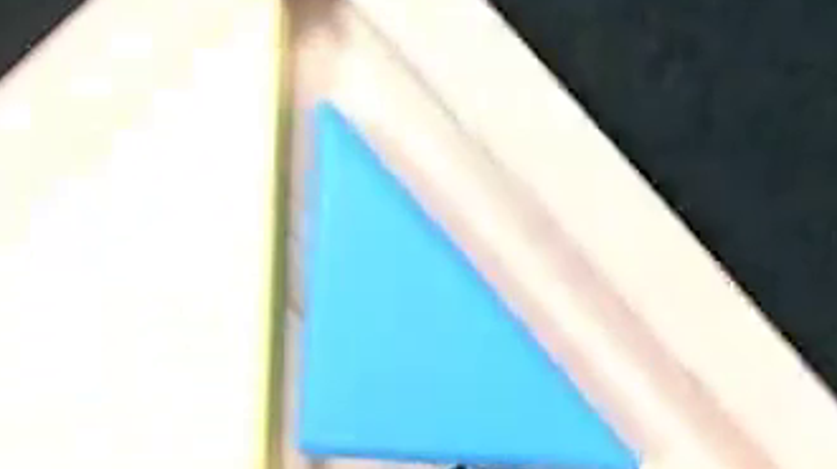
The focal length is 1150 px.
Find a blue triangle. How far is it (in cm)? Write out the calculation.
Pixel: (422, 371)
Edges: (296, 443), (485, 281)
Span in pixels = sqrt((485 - 296)^2 + (443 - 281)^2) = 249 px
Real span ≈ 2.5 cm
Distance = focal length * real span / span in pixels = 1150 * 2.5 / 249 = 11.5 cm
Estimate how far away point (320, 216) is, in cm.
11.5
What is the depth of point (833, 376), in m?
0.125
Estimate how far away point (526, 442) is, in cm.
11.9
